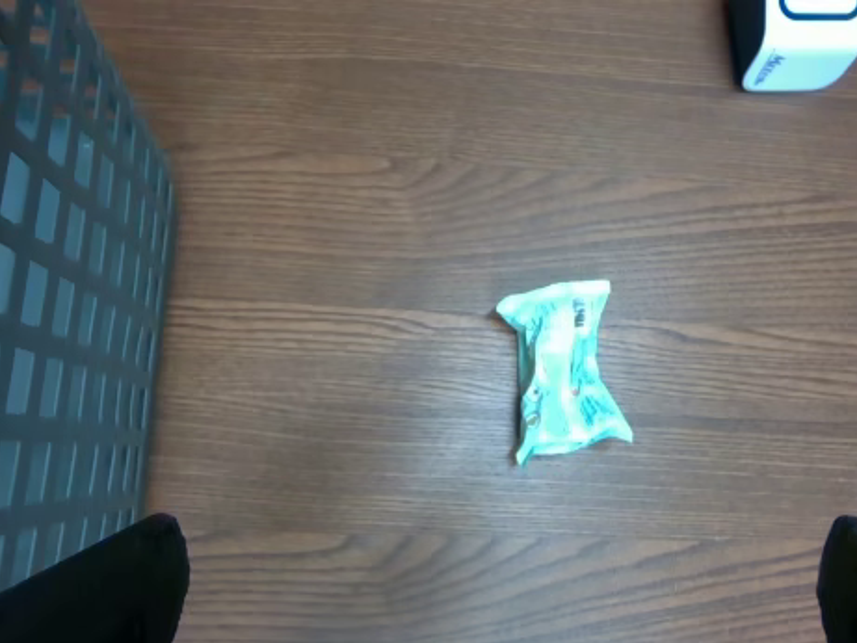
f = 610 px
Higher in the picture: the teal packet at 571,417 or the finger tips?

In the picture, the teal packet at 571,417 appears higher than the finger tips.

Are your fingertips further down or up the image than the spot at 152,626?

In the image, the fingertips appear further up.

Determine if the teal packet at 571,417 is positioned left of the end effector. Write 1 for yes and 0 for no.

0

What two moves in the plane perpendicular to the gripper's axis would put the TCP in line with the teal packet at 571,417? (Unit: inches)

The in-plane displacement from the gripper axis to the teal packet at 571,417 amounts to 2.1 inches right and 6.5 inches down.

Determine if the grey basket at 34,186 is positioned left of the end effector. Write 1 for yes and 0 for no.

1

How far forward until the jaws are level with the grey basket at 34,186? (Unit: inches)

The gripper's remaining advance to be level with the grey basket at 34,186 is 6.9 inches.

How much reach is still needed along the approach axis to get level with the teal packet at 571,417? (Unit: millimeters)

Counting only the direction the gripper points, the teal packet at 571,417 is ahead of the jaw tips by 285 millimeters.

